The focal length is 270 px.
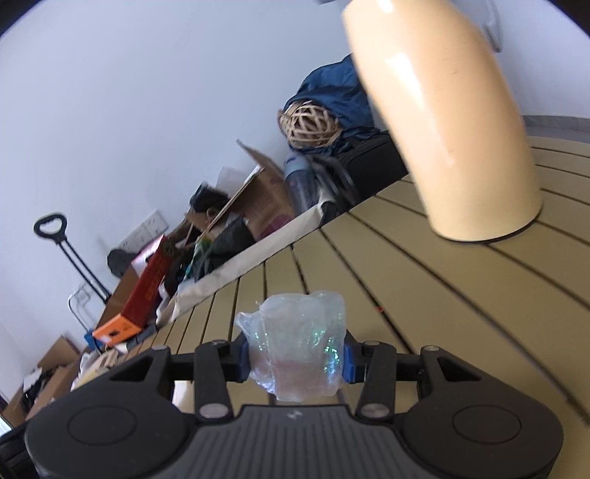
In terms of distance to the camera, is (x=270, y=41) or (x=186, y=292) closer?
(x=186, y=292)

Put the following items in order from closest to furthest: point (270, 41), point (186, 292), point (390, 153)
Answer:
point (186, 292) → point (390, 153) → point (270, 41)

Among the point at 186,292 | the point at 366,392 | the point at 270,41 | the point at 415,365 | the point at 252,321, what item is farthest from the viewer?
the point at 270,41

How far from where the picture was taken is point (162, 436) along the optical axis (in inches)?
1.70

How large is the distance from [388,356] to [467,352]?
10.5 cm

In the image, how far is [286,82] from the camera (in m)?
0.862

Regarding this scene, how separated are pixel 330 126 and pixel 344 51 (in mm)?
408

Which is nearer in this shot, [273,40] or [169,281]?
[169,281]

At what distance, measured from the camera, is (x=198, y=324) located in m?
0.450

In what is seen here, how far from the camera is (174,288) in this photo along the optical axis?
0.676 m

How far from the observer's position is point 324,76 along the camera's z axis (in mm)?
747

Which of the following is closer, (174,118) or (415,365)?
(415,365)

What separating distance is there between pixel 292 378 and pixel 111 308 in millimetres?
867

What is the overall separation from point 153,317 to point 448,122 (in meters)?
0.731

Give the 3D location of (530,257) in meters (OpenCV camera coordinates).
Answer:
(0.193, -0.007, 0.164)

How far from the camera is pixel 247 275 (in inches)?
19.81

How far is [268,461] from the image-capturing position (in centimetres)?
4.1

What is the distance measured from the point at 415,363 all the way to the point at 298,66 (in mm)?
1094

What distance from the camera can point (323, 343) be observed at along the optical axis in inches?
4.45

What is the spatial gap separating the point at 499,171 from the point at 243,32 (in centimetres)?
108.7

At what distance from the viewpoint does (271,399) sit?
8.11 inches

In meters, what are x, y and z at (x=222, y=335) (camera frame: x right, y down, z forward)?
(-0.102, 0.096, 0.363)

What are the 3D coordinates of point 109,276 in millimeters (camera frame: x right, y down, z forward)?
(-864, 52, 1057)
